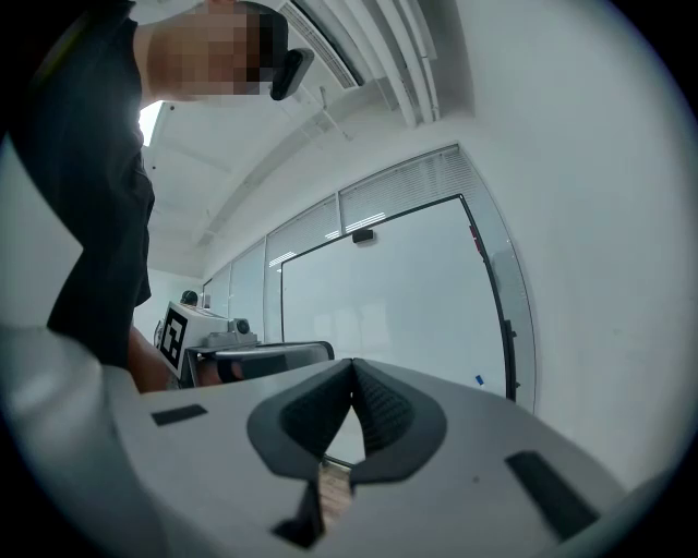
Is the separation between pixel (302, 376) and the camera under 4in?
yes
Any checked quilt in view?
no
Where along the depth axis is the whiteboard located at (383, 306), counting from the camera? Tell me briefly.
The depth at the whiteboard located at (383, 306) is 29.7in.
